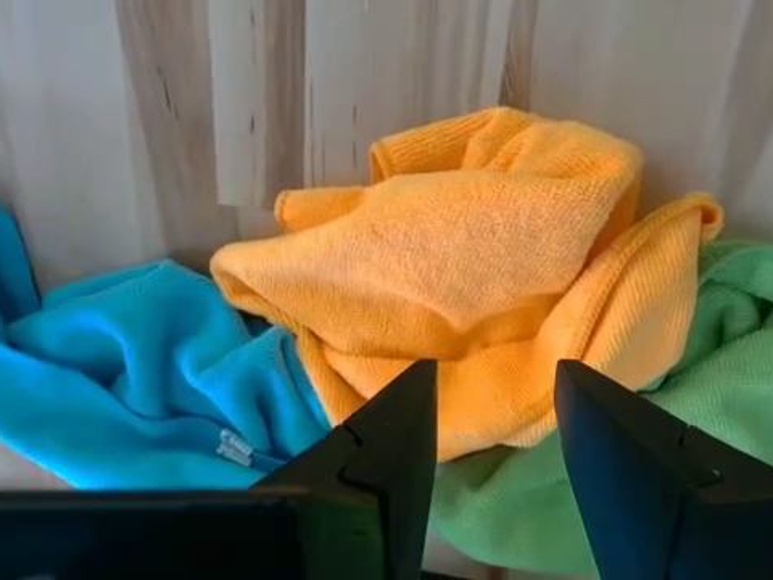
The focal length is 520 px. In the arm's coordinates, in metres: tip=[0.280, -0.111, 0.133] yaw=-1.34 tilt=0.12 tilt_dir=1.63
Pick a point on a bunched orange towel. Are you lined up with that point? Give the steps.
Bunched orange towel: pixel (454, 274)
Where the gripper would land: (515, 267)
Gap right in the image ≈ -0.024 m
Gap up in the image ≈ -0.005 m
Image right, in the arm's axes = (cos(yaw), sin(yaw)) = (cos(-1.34), sin(-1.34)) = (0.229, -0.973)
Image up, in the arm's axes = (-sin(yaw), cos(yaw)) = (0.973, 0.229)
Move = gap right × image right + gap up × image up = -0.024 × (0.229, -0.973) + (-0.005) × (0.973, 0.229) = (-0.010, 0.022) m
Target = tip + move = (0.280, -0.111) + (-0.010, 0.022) = (0.270, -0.089) m
Distance to move = √((-0.010)² + 0.022²) = 0.024 m
Lined up (within 0.02 m)? 0.024 ≥ 0.02, so no
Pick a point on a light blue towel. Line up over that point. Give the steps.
Light blue towel: pixel (118, 363)
Where the gripper would land: (515, 267)
Gap right in the image ≈ -0.200 m
Gap up in the image ≈ -0.064 m
Image right, in the arm's axes = (cos(yaw), sin(yaw)) = (cos(-1.34), sin(-1.34)) = (0.229, -0.973)
Image up, in the arm's axes = (-sin(yaw), cos(yaw)) = (0.973, 0.229)
Move = gap right × image right + gap up × image up = -0.200 × (0.229, -0.973) + (-0.064) × (0.973, 0.229) = (-0.108, 0.180) m
Target = tip + move = (0.280, -0.111) + (-0.108, 0.180) = (0.172, 0.069) m
Distance to move = √((-0.108)² + 0.180²) = 0.210 m
Already lined up (within 0.02 m)? 0.210 ≥ 0.02, so no
